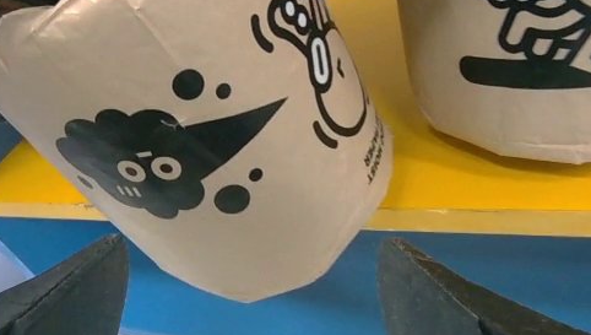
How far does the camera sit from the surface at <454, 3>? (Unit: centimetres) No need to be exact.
Roughly 16 centimetres.
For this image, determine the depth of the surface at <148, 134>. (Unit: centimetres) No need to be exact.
Roughly 13 centimetres.
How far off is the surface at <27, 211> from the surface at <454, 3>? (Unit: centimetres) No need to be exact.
Roughly 25 centimetres.
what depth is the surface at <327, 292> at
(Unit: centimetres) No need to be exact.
Roughly 34 centimetres.
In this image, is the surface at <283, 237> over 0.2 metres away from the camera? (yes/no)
No.
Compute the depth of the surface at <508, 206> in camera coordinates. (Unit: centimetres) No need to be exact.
Roughly 18 centimetres.
